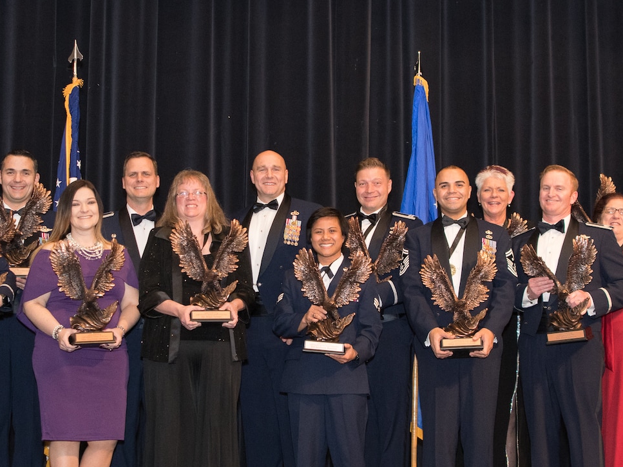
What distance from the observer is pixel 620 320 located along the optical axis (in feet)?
16.3

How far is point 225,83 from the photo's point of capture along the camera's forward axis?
6.90 metres

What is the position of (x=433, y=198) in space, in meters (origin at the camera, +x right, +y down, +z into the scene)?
(0.80, -0.23, 6.26)

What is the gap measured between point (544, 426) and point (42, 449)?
2.54 meters

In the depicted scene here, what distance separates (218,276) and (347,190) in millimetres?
2686

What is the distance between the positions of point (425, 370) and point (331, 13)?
3.25 m

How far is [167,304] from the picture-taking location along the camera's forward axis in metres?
4.30

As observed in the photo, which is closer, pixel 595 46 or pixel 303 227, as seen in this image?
pixel 303 227

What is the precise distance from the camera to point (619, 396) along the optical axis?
4.89 meters

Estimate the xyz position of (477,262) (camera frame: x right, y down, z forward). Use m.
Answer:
(0.80, 0.14, 4.59)

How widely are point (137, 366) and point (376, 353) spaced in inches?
49.6

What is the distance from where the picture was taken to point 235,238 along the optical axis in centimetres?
434

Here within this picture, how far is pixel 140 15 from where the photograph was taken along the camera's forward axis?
6.88 metres

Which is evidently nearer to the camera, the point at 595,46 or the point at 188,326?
the point at 188,326

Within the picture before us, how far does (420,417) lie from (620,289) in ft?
4.15

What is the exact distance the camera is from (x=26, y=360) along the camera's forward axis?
15.6ft

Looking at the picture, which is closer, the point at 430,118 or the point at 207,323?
the point at 207,323

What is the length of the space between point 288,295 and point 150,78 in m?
2.84

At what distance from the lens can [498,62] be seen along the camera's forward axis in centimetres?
711

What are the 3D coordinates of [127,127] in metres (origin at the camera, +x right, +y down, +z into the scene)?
(-1.33, -0.76, 6.77)

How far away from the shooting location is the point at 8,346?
4.78m
